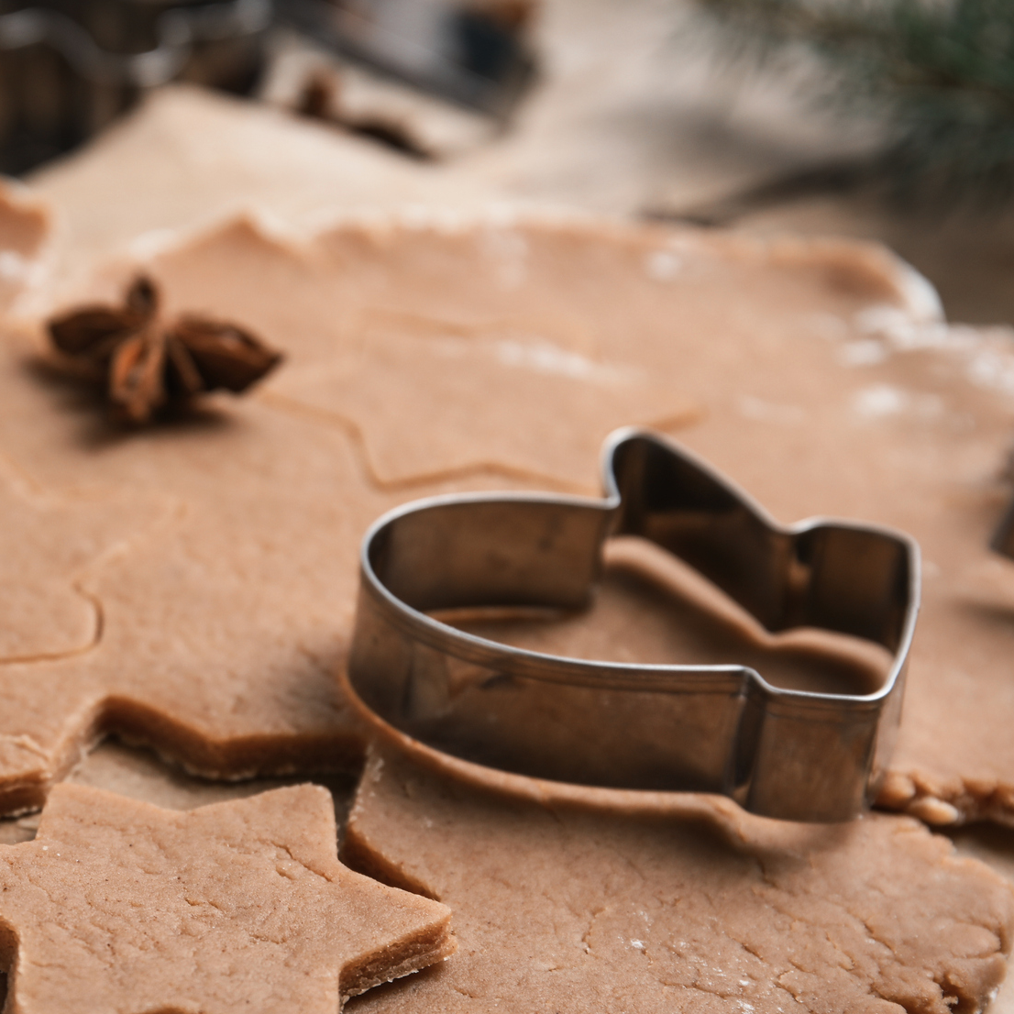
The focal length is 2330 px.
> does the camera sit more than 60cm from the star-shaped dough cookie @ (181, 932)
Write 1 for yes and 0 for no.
0
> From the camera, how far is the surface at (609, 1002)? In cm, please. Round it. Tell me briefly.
Maybe 26cm.
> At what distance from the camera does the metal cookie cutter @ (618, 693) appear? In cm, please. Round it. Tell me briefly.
Estimated at 27cm.
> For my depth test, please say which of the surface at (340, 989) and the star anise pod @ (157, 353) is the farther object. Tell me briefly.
Farther: the star anise pod @ (157, 353)
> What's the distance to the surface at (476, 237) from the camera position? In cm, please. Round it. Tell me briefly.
The surface at (476, 237) sits about 40cm away.
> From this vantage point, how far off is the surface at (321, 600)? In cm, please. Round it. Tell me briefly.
31cm from the camera.
